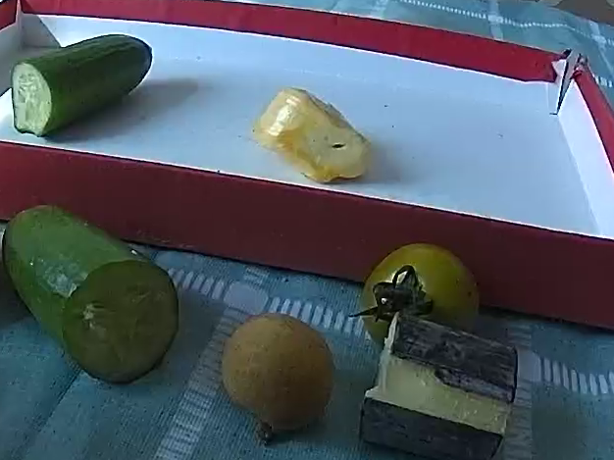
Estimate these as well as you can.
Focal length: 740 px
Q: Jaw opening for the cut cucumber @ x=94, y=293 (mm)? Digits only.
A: 31
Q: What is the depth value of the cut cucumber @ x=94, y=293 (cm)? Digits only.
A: 18.9
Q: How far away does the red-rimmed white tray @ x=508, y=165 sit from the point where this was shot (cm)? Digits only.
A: 30.9
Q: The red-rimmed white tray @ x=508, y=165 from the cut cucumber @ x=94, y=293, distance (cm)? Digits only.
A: 21.4
